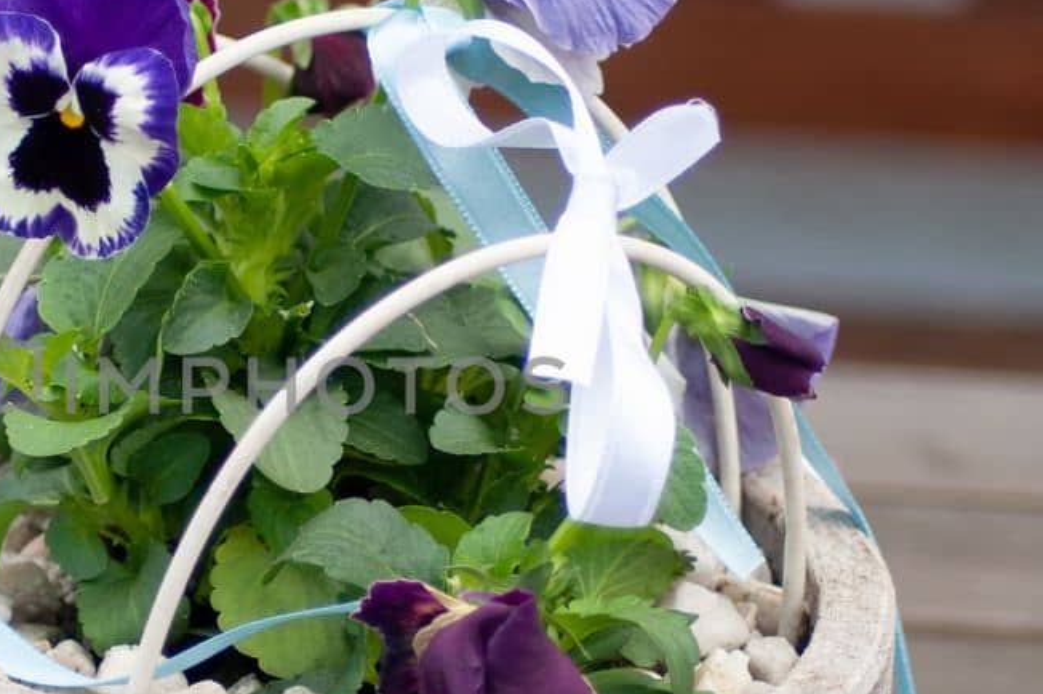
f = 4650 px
Query: Estimate the distance between the camera and the spot at pixel (x=589, y=304).
Result: 822 millimetres, roughly.
Query: What's the depth to the white satin ribbon near (x=578, y=256)?
Result: 829 millimetres.
Query: Compare the depth of the spot at pixel (x=1003, y=42) and the spot at pixel (x=181, y=343); which is closer to the camera?
Result: The spot at pixel (x=181, y=343), by the look of it.
Query: From where this photo was taken, how far away is the spot at pixel (x=277, y=283)?
Result: Depth: 907 millimetres.
Query: Please estimate how far the spot at pixel (x=181, y=343) lies from the white satin ribbon near (x=578, y=256).
Result: ~98 millimetres
Query: Straight-line distance, the spot at pixel (x=277, y=283) to the spot at pixel (x=1003, y=42)?
Result: 1294 millimetres
